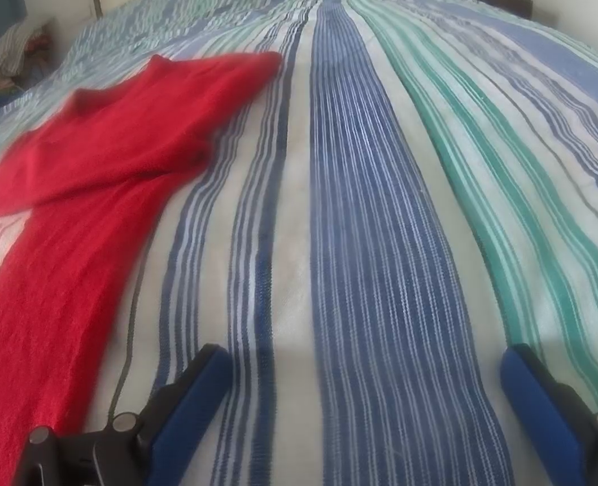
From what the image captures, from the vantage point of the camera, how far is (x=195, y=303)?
0.123m

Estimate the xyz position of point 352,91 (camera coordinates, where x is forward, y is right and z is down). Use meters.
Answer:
(0.221, 0.033, -0.104)

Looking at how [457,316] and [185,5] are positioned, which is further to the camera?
[185,5]

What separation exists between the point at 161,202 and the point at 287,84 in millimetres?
139

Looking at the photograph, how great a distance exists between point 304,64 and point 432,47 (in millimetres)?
119

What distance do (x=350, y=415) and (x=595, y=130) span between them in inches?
8.35

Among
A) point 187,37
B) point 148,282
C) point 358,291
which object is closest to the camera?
point 358,291

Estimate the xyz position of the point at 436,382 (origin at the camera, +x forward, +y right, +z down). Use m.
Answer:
(0.085, 0.037, 0.039)

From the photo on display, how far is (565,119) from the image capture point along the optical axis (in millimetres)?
159

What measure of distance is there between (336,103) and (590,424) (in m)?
0.214

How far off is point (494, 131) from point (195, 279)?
16.7 cm

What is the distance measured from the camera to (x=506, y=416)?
0.244 feet

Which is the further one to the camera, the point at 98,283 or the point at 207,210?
the point at 207,210

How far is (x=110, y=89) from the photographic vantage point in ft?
1.148

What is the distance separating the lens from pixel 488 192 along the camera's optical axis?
0.440ft

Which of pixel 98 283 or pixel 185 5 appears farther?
pixel 185 5

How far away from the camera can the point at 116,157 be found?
197 mm

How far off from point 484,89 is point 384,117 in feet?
0.267

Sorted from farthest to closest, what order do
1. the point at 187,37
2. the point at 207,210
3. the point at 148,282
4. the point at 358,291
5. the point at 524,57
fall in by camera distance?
the point at 187,37 → the point at 524,57 → the point at 207,210 → the point at 148,282 → the point at 358,291

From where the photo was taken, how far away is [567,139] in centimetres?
14.7

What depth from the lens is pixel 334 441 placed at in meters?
0.080

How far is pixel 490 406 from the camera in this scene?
0.254ft

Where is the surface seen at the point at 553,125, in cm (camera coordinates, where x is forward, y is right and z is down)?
(15.8, 14.7, -7.3)
